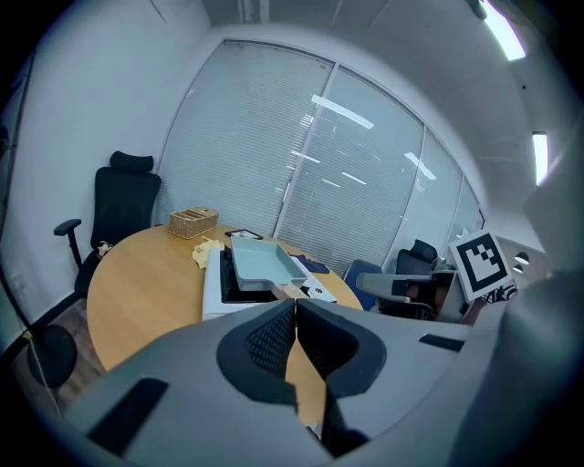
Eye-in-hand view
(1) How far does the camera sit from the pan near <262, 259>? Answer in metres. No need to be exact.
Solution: about 0.36 m
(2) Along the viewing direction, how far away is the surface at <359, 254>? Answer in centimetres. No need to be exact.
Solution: about 108 cm
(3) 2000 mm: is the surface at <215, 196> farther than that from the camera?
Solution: no
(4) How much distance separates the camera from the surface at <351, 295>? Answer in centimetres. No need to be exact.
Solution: about 53 cm
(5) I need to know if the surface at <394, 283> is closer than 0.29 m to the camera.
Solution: yes
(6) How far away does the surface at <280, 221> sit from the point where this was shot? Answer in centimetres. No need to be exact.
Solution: about 94 cm
